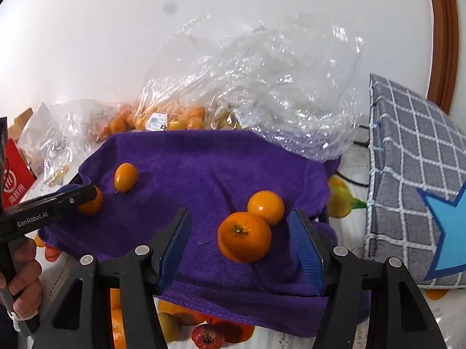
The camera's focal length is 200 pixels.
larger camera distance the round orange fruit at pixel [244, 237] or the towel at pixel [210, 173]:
towel
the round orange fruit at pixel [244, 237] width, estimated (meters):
0.041
